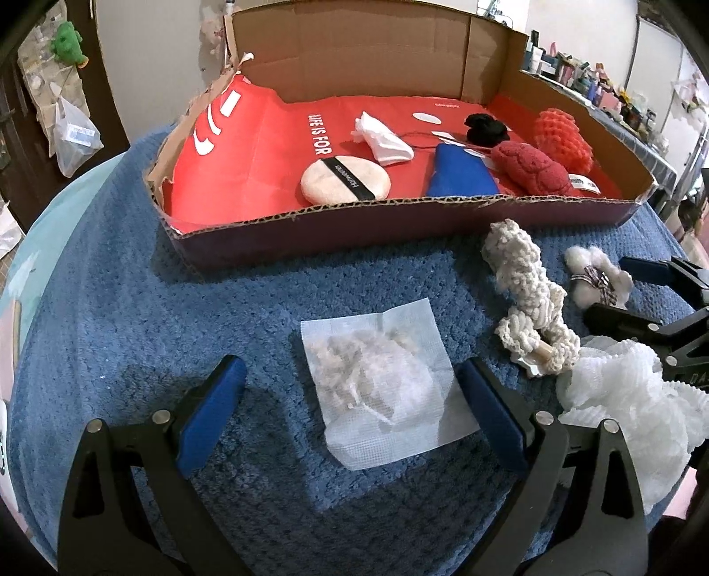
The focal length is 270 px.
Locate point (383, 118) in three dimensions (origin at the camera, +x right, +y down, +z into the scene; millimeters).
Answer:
(32, -163, 236)

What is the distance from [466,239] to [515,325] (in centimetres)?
6.3

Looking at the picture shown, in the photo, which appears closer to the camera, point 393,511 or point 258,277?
point 393,511

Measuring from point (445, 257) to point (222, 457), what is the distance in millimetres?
140

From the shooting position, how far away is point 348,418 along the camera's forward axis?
3.49 inches

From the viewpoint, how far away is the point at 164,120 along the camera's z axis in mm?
922

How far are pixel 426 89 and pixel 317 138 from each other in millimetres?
194

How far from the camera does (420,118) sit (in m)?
0.24

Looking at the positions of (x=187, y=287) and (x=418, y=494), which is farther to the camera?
(x=187, y=287)

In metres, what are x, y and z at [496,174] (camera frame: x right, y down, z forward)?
(0.116, -0.087, 0.185)

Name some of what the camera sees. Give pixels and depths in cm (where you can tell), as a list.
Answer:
- cream crocheted scrunchie (527,301): 10.3 cm
- shallow cardboard box (399,226): 11.7 cm
- white mesh bath pouf (638,399)
- white gauze pouch (381,390): 9.4 cm

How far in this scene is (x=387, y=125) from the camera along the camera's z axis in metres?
0.23

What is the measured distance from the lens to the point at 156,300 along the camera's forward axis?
0.12m

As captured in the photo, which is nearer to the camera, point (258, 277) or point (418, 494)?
point (418, 494)

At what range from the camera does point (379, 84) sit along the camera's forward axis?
0.27 meters

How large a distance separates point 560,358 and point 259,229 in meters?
0.14

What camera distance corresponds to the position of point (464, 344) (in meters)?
0.11

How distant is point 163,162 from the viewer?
0.09 meters
